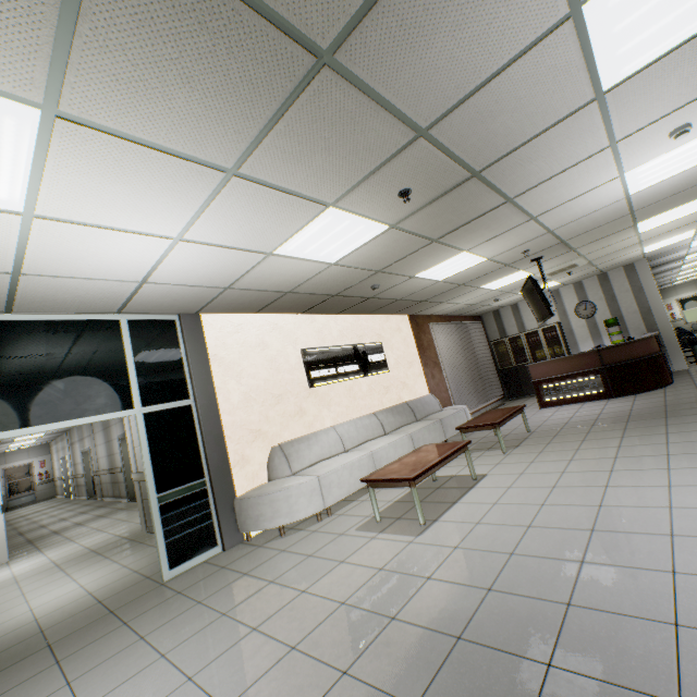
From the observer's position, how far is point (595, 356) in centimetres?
823

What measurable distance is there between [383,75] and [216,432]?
14.8 ft

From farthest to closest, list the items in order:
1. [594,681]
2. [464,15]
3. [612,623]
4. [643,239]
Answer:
1. [643,239]
2. [612,623]
3. [464,15]
4. [594,681]

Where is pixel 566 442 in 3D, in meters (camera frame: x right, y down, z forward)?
(3.47, 1.50, 5.54)

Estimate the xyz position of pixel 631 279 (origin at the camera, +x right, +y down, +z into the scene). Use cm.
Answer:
(838, -205, 1033)

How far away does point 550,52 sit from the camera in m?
2.15

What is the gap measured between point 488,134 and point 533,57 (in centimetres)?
64

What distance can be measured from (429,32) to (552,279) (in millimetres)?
9444

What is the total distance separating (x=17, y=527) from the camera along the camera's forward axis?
11.9m

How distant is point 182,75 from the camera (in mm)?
1733

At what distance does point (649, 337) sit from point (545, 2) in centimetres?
876

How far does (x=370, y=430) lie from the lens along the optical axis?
681 centimetres

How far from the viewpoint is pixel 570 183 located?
4.02m

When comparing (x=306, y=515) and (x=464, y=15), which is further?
(x=306, y=515)

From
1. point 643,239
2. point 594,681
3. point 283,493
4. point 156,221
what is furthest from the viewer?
point 643,239

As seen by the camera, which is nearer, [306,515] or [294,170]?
[294,170]

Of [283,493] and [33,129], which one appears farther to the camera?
[283,493]

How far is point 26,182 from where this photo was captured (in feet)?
6.98

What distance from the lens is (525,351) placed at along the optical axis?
11.9m

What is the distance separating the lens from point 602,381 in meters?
8.17

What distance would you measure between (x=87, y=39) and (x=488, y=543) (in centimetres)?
416

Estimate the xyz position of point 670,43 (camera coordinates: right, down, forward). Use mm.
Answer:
(2141, -2032, 2318)

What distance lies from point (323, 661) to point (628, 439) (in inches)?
197
